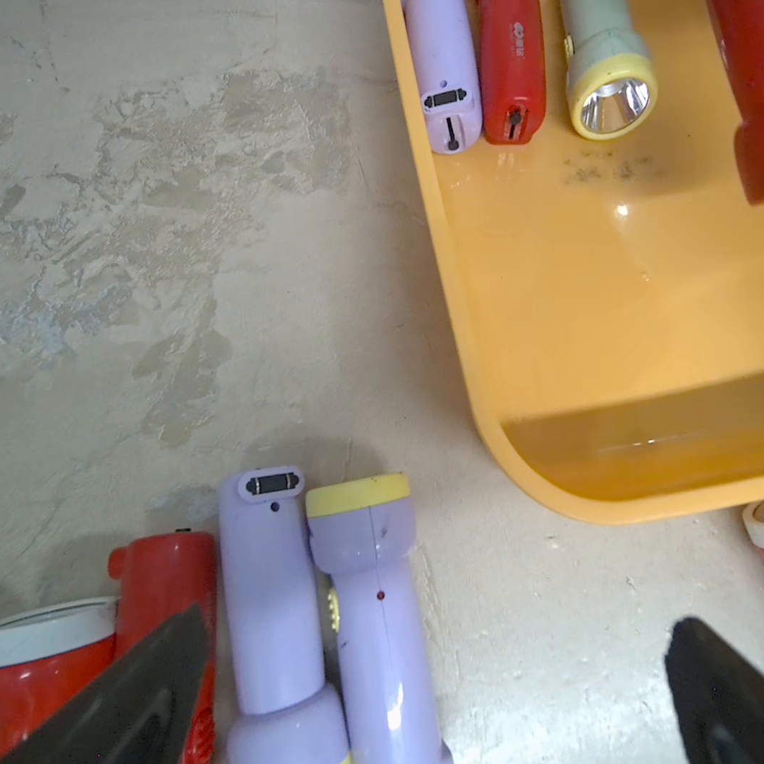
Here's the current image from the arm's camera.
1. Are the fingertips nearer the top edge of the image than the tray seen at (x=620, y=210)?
no
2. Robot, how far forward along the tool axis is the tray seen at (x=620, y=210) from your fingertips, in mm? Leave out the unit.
227
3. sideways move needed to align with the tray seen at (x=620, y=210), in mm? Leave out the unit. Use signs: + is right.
103
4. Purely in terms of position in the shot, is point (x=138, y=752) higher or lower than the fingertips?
lower
